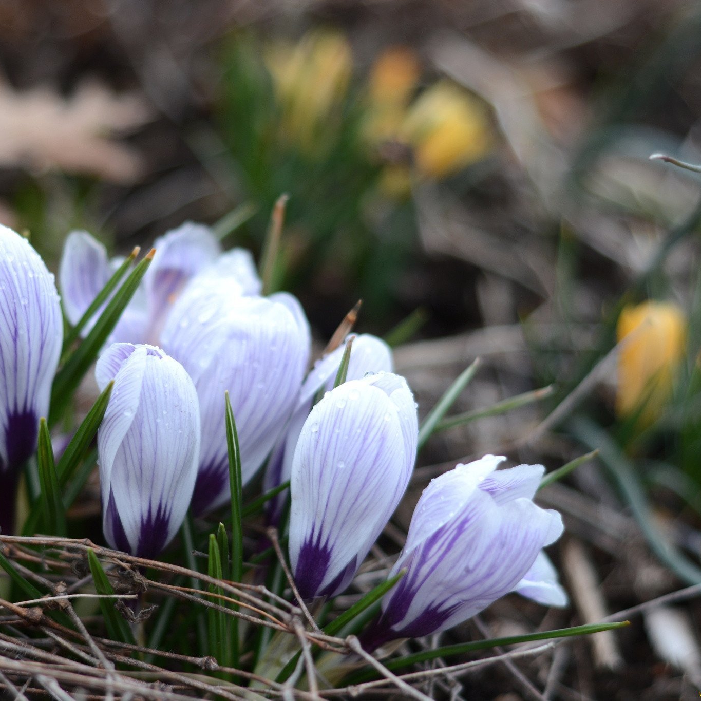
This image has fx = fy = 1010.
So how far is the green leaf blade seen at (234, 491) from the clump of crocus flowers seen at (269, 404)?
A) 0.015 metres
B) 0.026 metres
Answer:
A) 0.015 metres
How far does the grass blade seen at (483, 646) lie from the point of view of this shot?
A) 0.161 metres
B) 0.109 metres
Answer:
A) 0.161 metres
